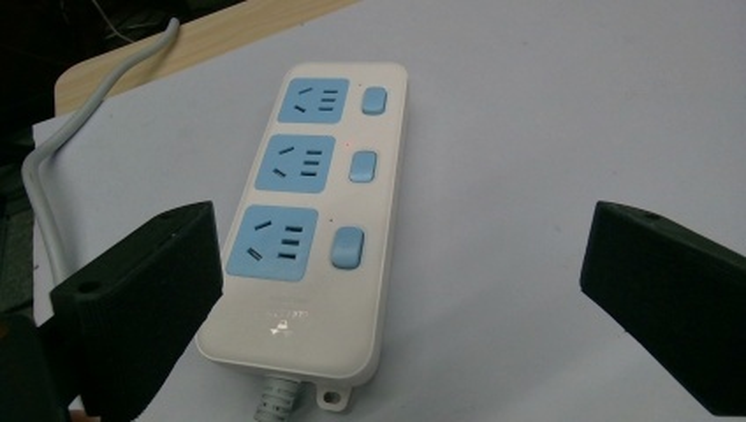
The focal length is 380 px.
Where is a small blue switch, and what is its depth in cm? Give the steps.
Pixel: (349, 238)
Endpoints: (347, 227), (347, 268)
Apparent size = 268 - 227 = 41 px
Physical size ≈ 1.7 cm
Depth = focal length × physical size / apparent size = 380 × 1.7 / 41 = 15.8 cm
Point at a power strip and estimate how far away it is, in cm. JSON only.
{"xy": [294, 326], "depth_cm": 14.3}
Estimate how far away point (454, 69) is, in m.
0.245
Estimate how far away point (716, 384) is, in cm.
6.7
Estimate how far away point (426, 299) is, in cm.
17.1
